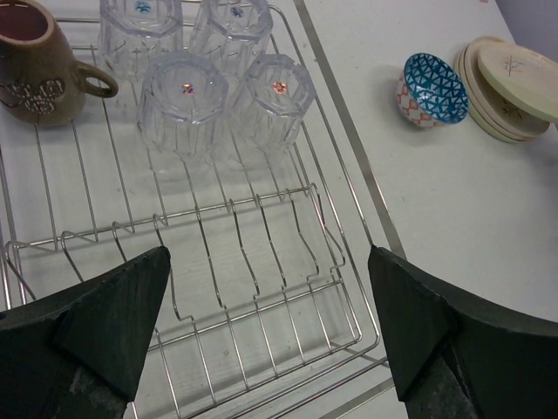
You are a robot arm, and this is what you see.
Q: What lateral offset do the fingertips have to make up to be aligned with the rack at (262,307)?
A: 14 millimeters to the left
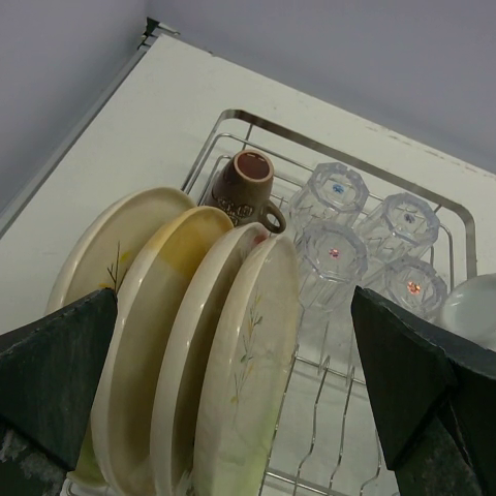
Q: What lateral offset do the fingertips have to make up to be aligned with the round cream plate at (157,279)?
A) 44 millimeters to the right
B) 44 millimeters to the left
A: B
